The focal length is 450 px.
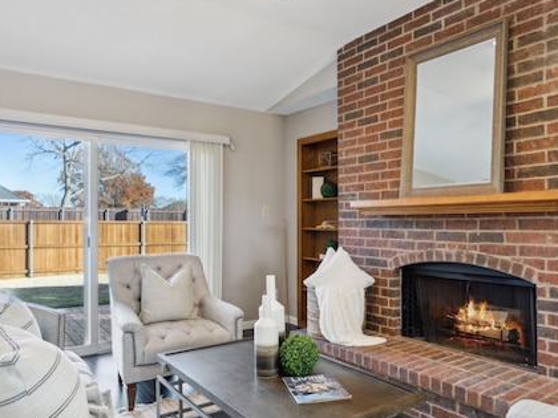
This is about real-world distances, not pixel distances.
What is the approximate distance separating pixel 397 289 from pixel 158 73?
8.70ft

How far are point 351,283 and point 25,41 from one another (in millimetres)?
2841

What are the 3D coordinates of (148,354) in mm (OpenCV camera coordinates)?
(-786, 884, 2762)

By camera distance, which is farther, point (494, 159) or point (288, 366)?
point (494, 159)

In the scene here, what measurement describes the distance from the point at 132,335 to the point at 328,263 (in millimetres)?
1370

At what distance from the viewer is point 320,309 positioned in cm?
310

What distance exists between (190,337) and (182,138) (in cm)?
209

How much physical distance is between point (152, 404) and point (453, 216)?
2.18 m

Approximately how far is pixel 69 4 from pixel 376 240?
2.60 metres

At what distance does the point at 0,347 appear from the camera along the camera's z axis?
116 centimetres

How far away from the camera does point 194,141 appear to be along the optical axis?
4434 millimetres

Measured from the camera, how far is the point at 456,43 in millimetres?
2733

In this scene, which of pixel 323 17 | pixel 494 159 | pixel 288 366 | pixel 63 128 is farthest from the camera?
pixel 63 128

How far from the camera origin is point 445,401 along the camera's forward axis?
2.37 meters

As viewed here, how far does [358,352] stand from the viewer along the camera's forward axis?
2.82 meters

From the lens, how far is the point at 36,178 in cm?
383

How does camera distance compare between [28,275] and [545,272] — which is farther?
[28,275]

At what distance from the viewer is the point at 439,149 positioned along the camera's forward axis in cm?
280

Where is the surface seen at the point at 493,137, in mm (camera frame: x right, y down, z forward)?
(1203, -400, 2500)

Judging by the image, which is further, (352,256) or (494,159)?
(352,256)

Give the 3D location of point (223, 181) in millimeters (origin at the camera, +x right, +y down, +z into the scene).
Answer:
(-554, -280, 4670)

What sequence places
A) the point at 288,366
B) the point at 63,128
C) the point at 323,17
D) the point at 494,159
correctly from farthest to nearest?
the point at 63,128, the point at 323,17, the point at 494,159, the point at 288,366

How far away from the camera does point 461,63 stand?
2.70 metres
